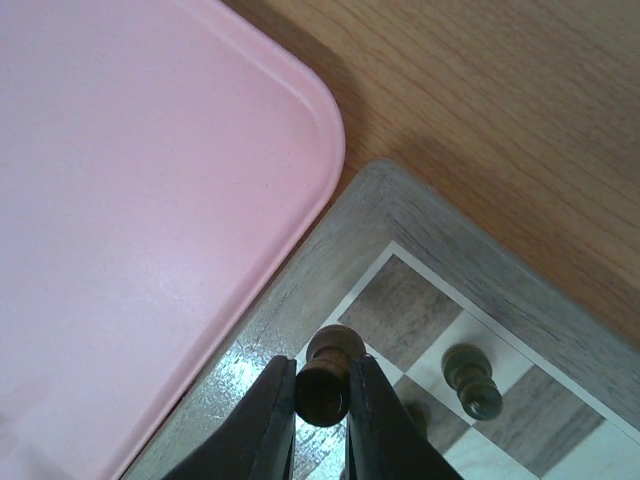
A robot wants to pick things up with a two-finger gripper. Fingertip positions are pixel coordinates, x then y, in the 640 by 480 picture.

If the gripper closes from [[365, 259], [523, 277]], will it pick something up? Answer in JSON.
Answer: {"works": false, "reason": "misses"}

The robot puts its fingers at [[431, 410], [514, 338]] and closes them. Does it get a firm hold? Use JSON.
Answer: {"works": true}

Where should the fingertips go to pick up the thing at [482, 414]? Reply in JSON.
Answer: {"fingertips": [[414, 440], [520, 291]]}

